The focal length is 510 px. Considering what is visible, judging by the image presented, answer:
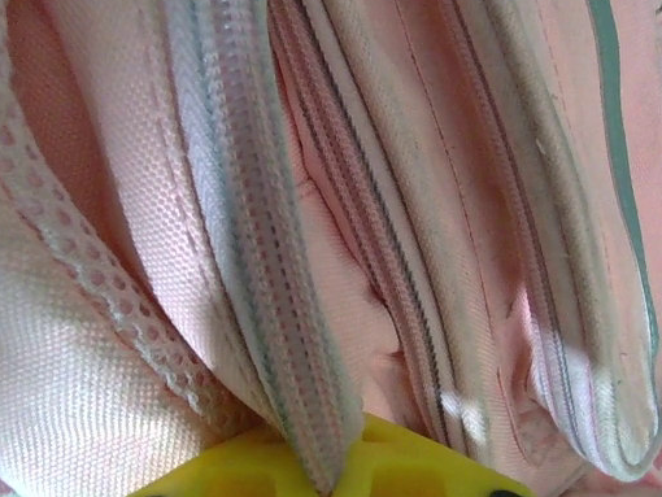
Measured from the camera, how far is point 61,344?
67 mm

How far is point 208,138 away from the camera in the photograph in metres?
0.067

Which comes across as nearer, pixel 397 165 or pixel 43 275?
pixel 43 275

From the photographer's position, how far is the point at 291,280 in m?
0.070

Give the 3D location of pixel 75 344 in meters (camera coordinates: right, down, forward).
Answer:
(-0.034, 0.013, 0.068)

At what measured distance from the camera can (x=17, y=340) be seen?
68mm

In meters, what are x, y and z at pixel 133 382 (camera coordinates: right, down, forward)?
(-0.028, 0.019, 0.071)

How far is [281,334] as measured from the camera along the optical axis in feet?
0.230

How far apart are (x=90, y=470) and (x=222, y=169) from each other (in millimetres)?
51

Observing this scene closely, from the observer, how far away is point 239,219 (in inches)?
2.68

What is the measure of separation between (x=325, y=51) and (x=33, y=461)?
7.9 centimetres

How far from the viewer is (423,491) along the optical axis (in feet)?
0.233

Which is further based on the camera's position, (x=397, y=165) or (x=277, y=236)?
(x=397, y=165)

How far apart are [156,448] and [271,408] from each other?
0.062 ft

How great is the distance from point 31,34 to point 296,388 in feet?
0.200

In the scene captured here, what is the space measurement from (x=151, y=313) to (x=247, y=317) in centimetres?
1.4

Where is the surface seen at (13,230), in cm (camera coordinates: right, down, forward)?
(-4.0, -0.2, 6.4)

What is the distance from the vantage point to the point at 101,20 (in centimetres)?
6.5

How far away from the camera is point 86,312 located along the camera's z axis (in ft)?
0.222
